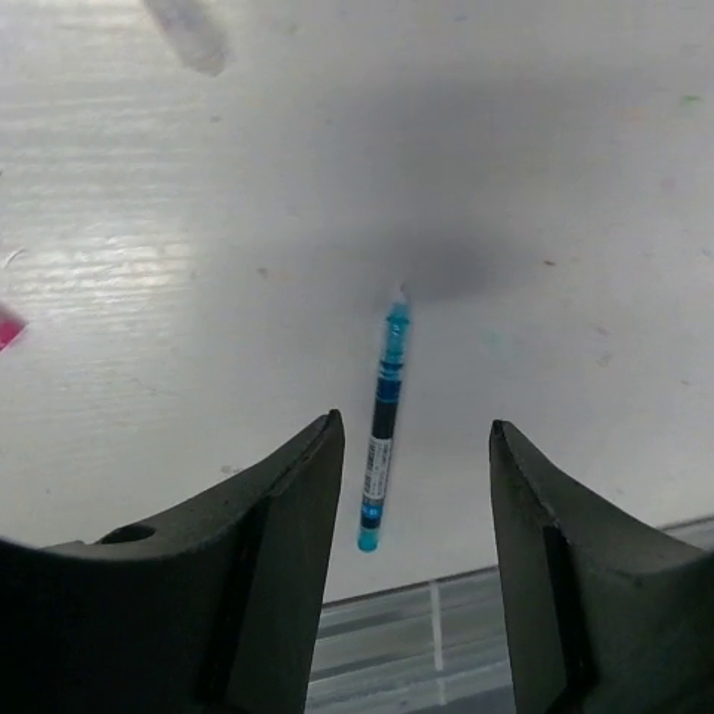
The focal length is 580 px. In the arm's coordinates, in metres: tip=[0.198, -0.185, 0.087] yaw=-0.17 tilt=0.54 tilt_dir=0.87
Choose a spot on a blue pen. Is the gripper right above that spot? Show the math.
Blue pen: pixel (397, 320)
Going straight down, the gripper lands at: (363, 321)
Offset right in the picture ~ 0.013 m
Offset up in the picture ~ -0.001 m
Picture right, in the arm's axes = (cos(yaw), sin(yaw)) = (cos(-0.17), sin(-0.17)) = (0.986, -0.169)
Picture up, in the arm's axes = (-sin(yaw), cos(yaw)) = (0.169, 0.986)
Move = offset right * picture right + offset up * picture up = 0.013 * (0.986, -0.169) + (-0.001) * (0.169, 0.986) = (0.013, -0.003) m
Goal = tip + move = (0.198, -0.185) + (0.013, -0.003) = (0.211, -0.188) m
Distance to move = sqrt(0.013**2 + (-0.003)**2) = 0.013 m
Lined up (within 0.02 m)? 0.013 < 0.02, so yes
